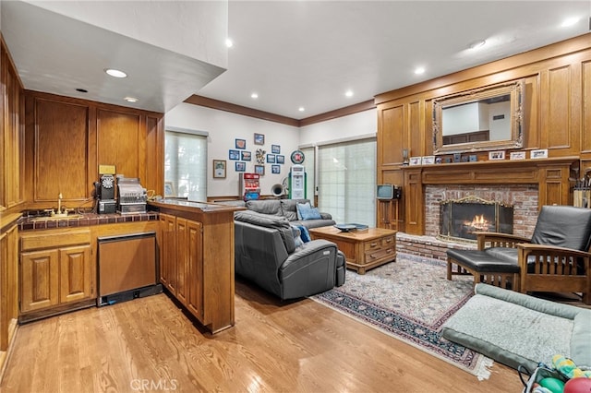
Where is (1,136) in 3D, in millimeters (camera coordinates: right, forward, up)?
(-2008, 1868, 413)

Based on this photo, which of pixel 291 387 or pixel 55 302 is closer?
pixel 291 387

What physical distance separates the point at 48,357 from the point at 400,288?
10.7ft

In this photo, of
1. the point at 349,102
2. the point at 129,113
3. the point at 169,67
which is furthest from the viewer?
the point at 349,102

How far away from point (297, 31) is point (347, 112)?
3334 millimetres

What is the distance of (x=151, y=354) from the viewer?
1.97 meters

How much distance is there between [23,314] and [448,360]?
3471mm

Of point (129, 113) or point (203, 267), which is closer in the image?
point (203, 267)

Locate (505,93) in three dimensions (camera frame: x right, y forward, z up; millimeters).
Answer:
(3119, 4062, 1529)

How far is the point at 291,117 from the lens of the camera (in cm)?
738

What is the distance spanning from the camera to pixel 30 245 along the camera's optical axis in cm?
239

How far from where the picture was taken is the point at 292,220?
19.7ft

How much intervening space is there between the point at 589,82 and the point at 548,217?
1.84 metres

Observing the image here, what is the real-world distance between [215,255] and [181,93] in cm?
192

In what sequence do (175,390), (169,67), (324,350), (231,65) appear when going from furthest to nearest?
(231,65) → (169,67) → (324,350) → (175,390)

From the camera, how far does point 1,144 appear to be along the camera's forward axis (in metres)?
1.88

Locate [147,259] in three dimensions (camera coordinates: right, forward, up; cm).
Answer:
(-162, 299, -69)

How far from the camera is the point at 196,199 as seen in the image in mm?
5609

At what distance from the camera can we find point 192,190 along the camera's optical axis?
5.57 m

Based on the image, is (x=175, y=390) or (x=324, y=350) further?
(x=324, y=350)

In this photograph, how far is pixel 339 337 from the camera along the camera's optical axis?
7.27 feet

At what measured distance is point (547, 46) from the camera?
12.2 ft

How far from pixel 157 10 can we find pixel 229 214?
1.61 m
